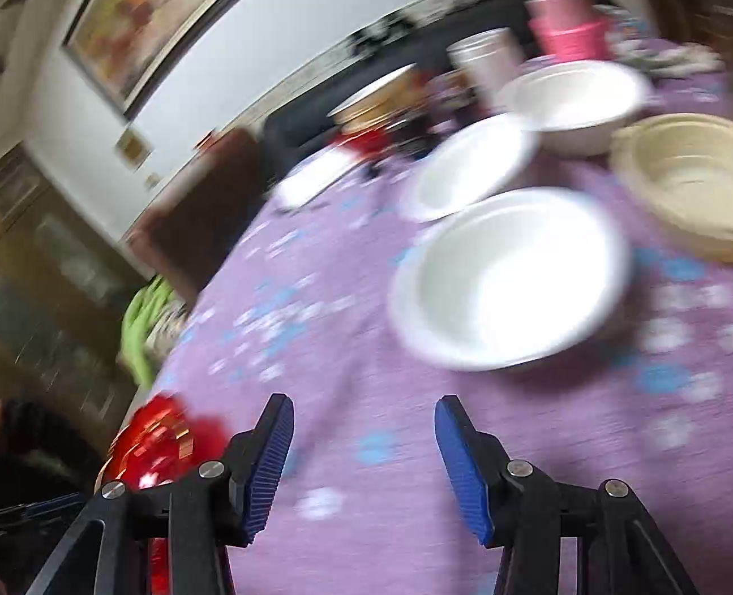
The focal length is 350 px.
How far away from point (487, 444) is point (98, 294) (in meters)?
3.52

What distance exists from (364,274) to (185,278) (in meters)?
1.25

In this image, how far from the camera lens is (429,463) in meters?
0.17

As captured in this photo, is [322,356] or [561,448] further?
[322,356]

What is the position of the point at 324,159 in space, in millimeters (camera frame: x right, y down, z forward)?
(-82, -276, 656)

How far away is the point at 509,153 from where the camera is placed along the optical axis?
0.27 meters

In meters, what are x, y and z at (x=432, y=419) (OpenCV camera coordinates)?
(0.037, 0.069, 0.185)

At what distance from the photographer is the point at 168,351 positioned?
181.2 cm

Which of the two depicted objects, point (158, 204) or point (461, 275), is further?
point (158, 204)

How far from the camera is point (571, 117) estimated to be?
28.9 cm

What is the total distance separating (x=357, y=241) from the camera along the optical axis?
0.37 metres

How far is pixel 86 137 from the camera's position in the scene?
1.91 metres

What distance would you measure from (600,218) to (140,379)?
241.9cm

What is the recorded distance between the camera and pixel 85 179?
7.395ft

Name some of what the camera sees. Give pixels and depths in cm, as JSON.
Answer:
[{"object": "white bowl", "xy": [510, 273], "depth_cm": 21.8}, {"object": "red plates", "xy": [158, 442], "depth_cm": 26.2}]

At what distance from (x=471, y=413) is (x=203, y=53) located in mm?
2138

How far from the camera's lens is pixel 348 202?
1.501 ft

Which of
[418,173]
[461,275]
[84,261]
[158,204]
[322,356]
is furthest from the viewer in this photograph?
[84,261]
